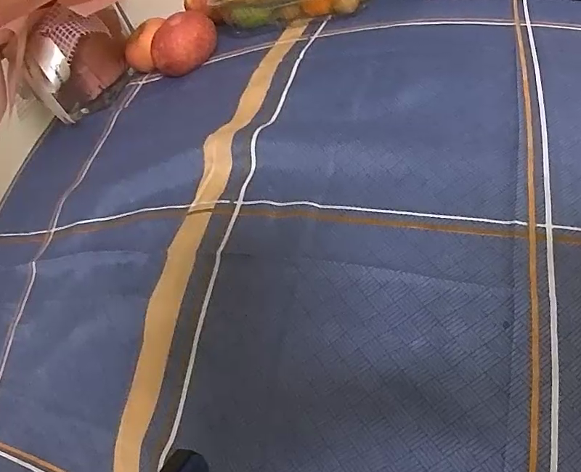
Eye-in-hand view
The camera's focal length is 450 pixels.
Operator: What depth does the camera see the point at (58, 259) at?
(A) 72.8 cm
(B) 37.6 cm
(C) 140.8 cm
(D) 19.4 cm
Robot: (B) 37.6 cm
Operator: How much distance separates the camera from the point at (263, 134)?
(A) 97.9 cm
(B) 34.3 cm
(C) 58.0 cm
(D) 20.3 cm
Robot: (B) 34.3 cm
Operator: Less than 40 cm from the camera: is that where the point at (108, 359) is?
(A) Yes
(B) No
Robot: (A) Yes
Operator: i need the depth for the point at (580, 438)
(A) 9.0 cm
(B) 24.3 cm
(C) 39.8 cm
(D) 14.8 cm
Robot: (D) 14.8 cm
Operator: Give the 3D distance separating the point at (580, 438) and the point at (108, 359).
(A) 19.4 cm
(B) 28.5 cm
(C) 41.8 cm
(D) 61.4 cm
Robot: (B) 28.5 cm
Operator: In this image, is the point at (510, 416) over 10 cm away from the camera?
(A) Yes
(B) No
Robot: (A) Yes
